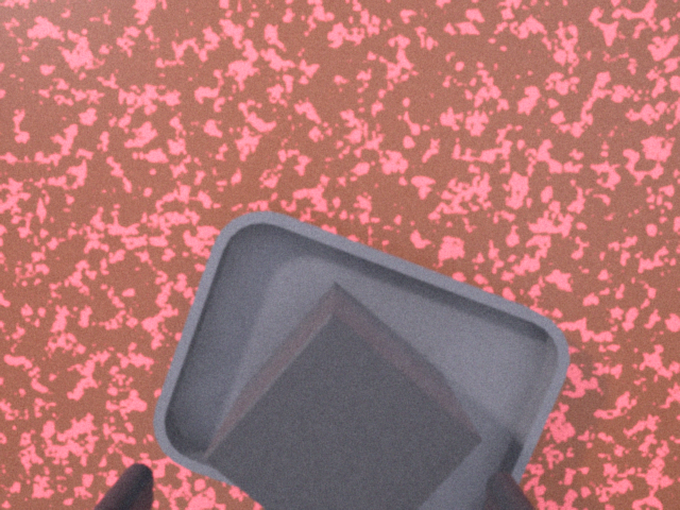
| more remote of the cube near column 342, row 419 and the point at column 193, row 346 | The point at column 193, row 346 |
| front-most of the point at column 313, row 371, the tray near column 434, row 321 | The point at column 313, row 371 |
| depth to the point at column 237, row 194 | 179 mm |
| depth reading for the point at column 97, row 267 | 182 mm |
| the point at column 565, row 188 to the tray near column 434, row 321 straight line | 72 mm |
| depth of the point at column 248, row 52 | 174 mm |
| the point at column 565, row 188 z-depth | 178 mm |
